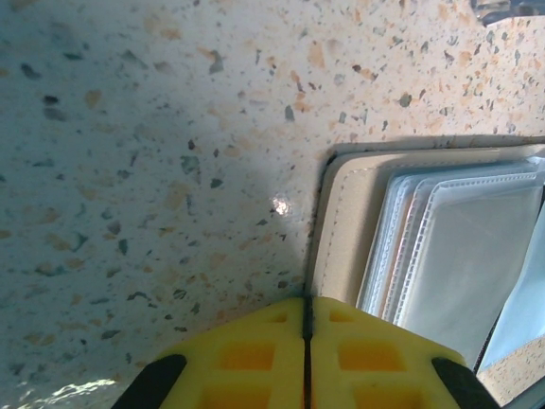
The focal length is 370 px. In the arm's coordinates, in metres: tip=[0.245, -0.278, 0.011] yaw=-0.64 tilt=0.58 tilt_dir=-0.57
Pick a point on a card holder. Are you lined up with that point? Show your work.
Card holder: pixel (345, 220)
Going straight down, the gripper lands at: (303, 311)
Offset right in the image ~ 0.011 m
Offset up in the image ~ 0.026 m
Image right, in the arm's axes = (cos(yaw), sin(yaw)) = (cos(-0.64), sin(-0.64)) = (0.802, -0.597)
Image up, in the arm's axes = (-sin(yaw), cos(yaw)) = (0.597, 0.802)
Move = offset right * image right + offset up * image up = 0.011 * (0.802, -0.597) + 0.026 * (0.597, 0.802) = (0.024, 0.014) m
Target = tip + move = (0.245, -0.278) + (0.024, 0.014) = (0.269, -0.264) m
Length of the move = sqrt(0.024**2 + 0.014**2) = 0.028 m
Lined up (within 0.02 m)? 0.028 >= 0.02, so no
